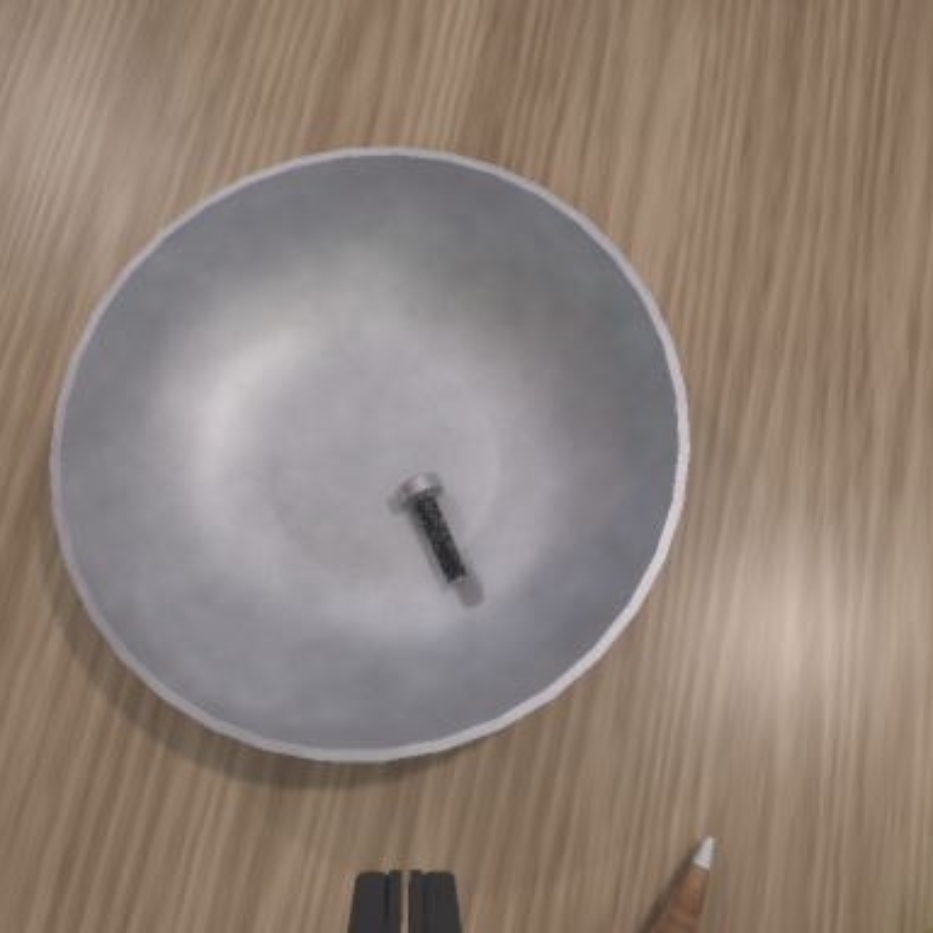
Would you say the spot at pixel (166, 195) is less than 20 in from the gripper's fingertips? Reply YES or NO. YES
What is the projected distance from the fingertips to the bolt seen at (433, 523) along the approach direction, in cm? 17.1 cm
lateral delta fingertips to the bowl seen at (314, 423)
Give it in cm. left: 3.2 cm
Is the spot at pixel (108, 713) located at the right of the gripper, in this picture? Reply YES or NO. NO
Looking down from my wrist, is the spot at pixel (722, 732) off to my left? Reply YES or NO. NO
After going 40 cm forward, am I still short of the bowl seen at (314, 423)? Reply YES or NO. NO
